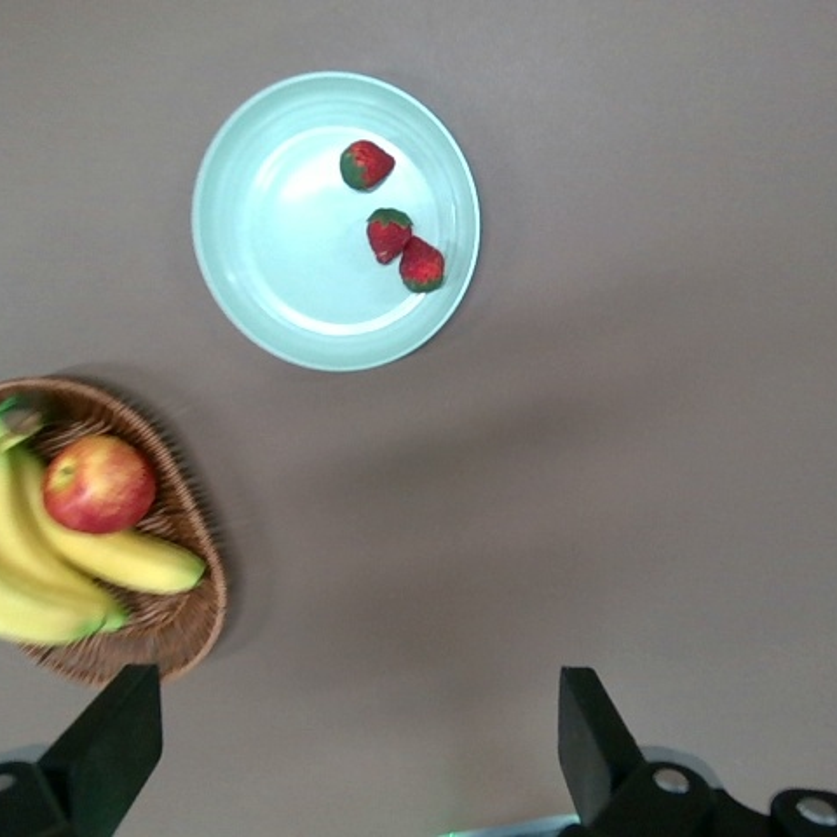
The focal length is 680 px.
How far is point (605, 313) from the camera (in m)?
0.50
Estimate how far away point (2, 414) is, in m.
0.46
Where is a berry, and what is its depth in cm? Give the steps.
Pixel: (367, 164)
Opposite edges: (347, 147), (381, 182)
Size in the image = sqrt((381 - 347)**2 + (182 - 147)**2) = 49 px
Physical size ~ 3.2 cm
Depth = focal length * physical size / size in the image = 680 * 3.2 / 49 = 44.4 cm
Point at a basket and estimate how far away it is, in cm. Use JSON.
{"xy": [180, 609], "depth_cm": 57.1}
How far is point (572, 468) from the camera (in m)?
0.53
